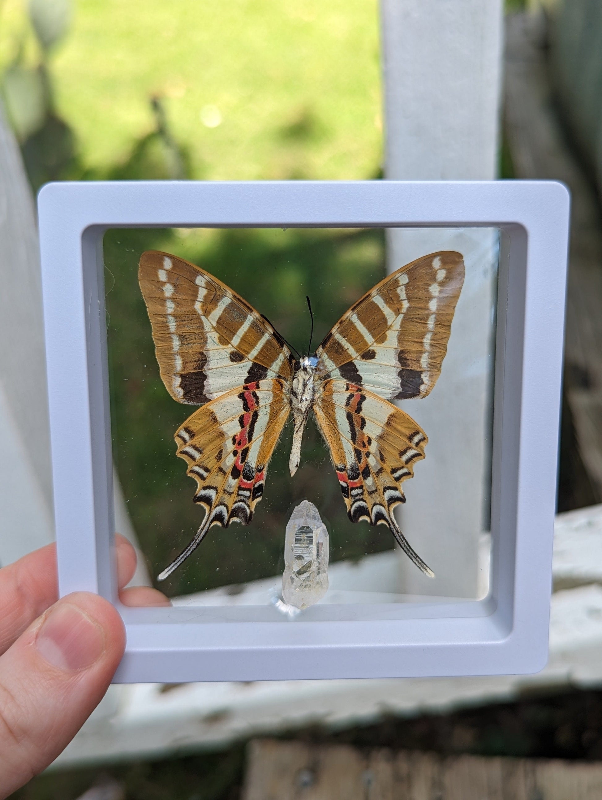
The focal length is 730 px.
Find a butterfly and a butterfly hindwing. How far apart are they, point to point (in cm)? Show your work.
Butterfly: pixel (287, 385), depth ≈ 15.8 cm
Butterfly hindwing: pixel (231, 453), depth ≈ 16.0 cm
Gap across the image ≈ 1.9 cm
Depth gap = 16.0 − 15.8 = 0.2 cm
Distance = √(gap across the image² + depth gap²) = √(1.9² + 0.2²) = 1.9 cm
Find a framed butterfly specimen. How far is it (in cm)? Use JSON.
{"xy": [338, 401], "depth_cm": 15.8}
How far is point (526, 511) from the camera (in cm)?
15.5
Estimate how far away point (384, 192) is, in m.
0.15
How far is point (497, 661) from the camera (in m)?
0.16
